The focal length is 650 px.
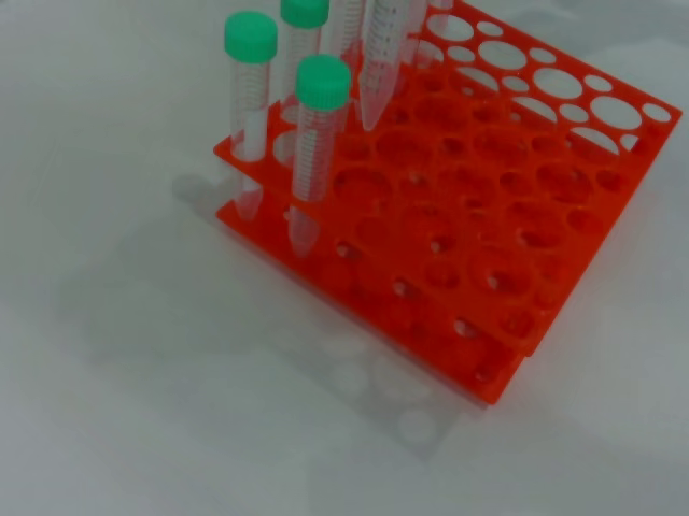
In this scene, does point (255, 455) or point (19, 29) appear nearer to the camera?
point (255, 455)

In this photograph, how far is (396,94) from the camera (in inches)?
13.40

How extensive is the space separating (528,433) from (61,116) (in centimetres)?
28.6

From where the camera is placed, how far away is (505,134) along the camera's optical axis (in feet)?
1.098

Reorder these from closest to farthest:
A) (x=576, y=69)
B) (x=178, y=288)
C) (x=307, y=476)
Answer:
(x=307, y=476), (x=178, y=288), (x=576, y=69)

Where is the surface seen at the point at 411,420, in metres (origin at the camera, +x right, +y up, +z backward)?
(0.032, -0.068, -0.280)

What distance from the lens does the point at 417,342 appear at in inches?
11.66

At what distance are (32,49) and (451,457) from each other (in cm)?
32.4

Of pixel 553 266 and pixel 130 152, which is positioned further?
pixel 130 152

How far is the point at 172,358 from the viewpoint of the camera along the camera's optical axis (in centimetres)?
28.1

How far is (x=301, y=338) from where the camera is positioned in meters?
0.296

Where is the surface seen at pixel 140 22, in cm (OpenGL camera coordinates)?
(-12.4, 15.1, -41.6)

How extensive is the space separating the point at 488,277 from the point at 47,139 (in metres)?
0.236

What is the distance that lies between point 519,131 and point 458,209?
70 millimetres

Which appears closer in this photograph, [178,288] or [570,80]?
[178,288]

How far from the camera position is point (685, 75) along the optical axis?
0.466m

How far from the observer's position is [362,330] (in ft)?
0.994

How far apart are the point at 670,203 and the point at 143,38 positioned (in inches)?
12.96

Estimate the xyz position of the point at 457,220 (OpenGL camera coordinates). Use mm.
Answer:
(52, 18, -287)

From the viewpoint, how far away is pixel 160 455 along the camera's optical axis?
0.841ft

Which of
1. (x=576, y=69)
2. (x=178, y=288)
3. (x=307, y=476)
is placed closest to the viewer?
(x=307, y=476)

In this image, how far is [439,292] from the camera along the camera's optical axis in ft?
0.845

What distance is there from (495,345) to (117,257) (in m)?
0.178
